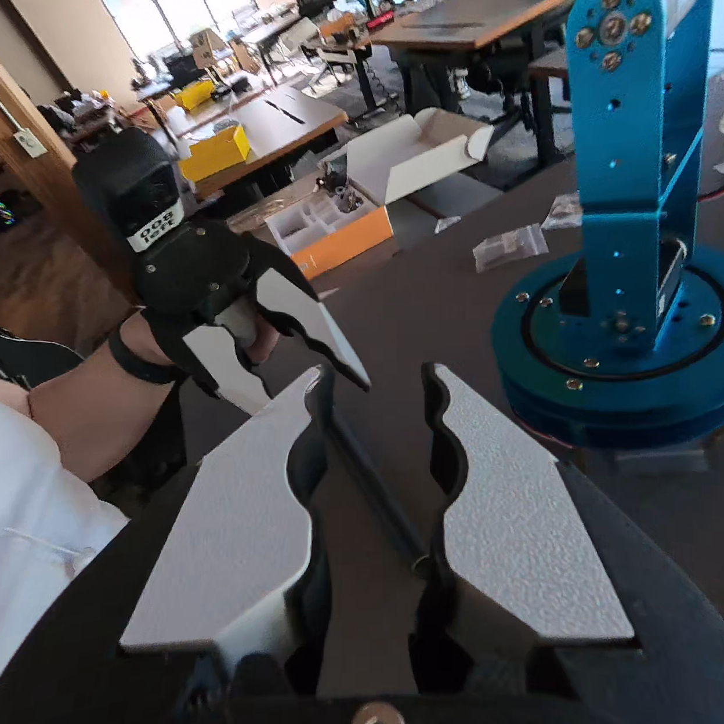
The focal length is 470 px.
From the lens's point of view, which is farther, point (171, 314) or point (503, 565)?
point (171, 314)

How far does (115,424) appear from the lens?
40.9cm

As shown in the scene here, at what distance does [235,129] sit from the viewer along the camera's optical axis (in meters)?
2.241

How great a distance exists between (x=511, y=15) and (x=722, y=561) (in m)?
2.703

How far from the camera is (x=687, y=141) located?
0.173 metres

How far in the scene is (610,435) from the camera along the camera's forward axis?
20.0cm

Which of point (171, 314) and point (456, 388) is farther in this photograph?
point (171, 314)

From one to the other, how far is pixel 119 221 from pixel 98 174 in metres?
0.028

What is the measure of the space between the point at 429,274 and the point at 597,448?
0.273 metres

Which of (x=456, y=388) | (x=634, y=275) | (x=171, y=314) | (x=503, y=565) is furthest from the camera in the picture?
(x=171, y=314)

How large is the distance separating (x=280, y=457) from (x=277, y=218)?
1.480 meters

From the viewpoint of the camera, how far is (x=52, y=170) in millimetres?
2903

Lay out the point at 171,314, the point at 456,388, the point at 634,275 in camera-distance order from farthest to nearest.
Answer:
the point at 171,314 → the point at 634,275 → the point at 456,388

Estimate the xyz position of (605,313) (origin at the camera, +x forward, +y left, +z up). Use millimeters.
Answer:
(193, -103, 19)

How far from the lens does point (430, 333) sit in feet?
1.263

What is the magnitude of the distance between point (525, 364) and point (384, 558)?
0.438 ft

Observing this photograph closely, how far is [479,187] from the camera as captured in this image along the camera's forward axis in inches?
52.53

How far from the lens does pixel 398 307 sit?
428 millimetres

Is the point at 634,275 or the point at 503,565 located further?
the point at 634,275

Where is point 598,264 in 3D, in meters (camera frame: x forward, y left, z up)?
(0.180, -0.092, 0.036)

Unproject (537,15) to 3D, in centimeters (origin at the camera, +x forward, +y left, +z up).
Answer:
(231.9, -82.9, 159.6)

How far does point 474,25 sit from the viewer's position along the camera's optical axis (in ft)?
7.891

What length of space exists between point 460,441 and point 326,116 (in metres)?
2.383
